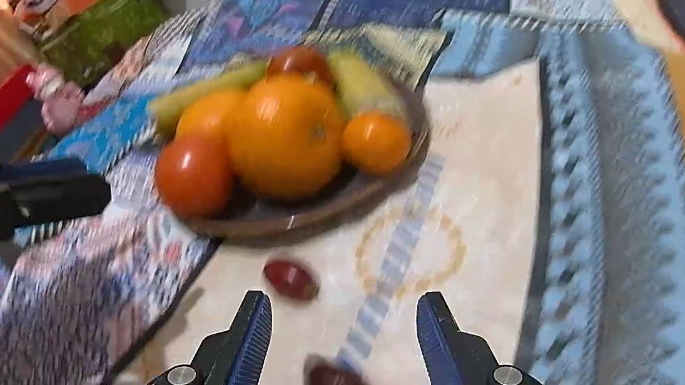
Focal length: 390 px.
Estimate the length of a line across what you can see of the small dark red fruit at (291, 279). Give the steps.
True size: about 2.9 cm
Edge pixels: (265, 266), (317, 292)
Apparent size = sqrt((317 - 265)^2 + (292 - 266)^2) = 58 px
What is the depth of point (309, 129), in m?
0.193
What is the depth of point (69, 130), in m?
0.862
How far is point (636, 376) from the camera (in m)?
0.106
